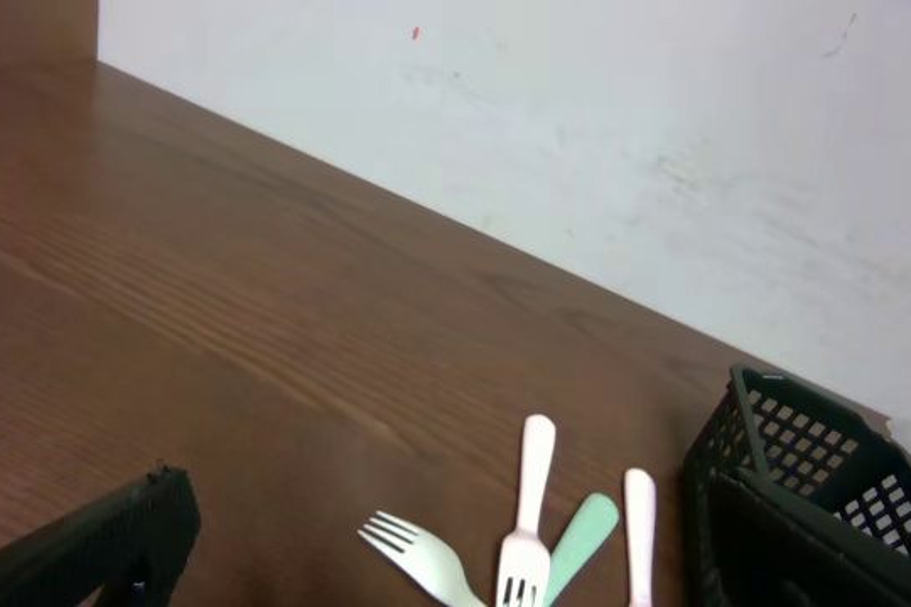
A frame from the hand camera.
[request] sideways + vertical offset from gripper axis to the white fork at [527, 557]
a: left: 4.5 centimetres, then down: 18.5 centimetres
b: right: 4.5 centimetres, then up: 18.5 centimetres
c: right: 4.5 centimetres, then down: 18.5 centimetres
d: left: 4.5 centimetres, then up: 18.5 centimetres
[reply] c: right: 4.5 centimetres, then down: 18.5 centimetres
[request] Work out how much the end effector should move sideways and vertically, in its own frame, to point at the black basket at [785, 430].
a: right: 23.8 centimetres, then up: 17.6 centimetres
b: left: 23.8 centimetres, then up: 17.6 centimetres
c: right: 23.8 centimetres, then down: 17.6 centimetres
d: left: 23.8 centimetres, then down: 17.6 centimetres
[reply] c: right: 23.8 centimetres, then down: 17.6 centimetres
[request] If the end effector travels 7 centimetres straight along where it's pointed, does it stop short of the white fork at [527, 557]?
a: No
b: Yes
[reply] b: Yes
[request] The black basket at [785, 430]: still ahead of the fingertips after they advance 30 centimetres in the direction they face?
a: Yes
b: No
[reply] b: No
